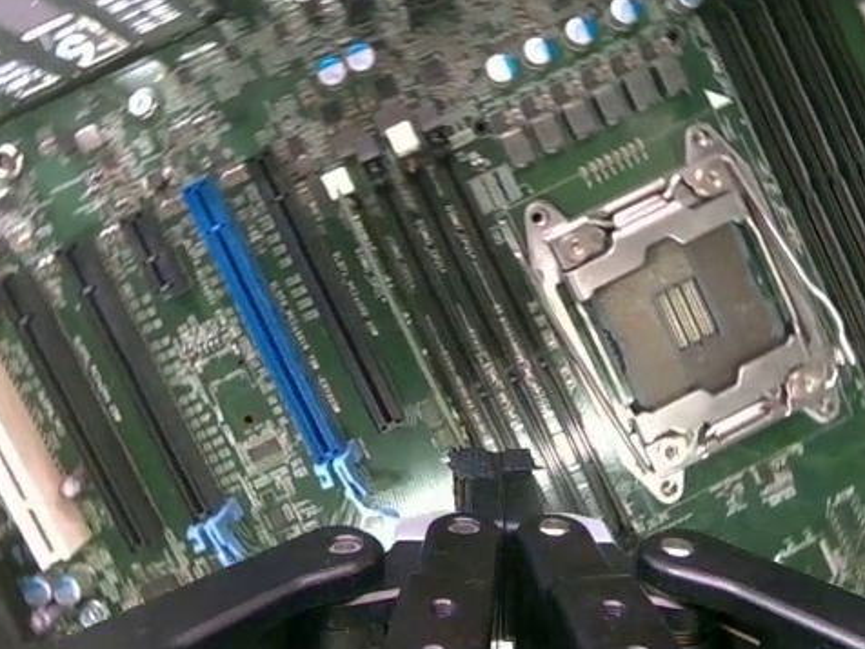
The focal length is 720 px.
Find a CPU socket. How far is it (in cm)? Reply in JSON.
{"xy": [680, 300], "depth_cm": 22.2}
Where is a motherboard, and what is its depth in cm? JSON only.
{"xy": [547, 173], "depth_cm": 22.0}
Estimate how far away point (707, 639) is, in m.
0.094
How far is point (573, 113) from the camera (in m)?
0.214
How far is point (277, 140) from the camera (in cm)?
21.7
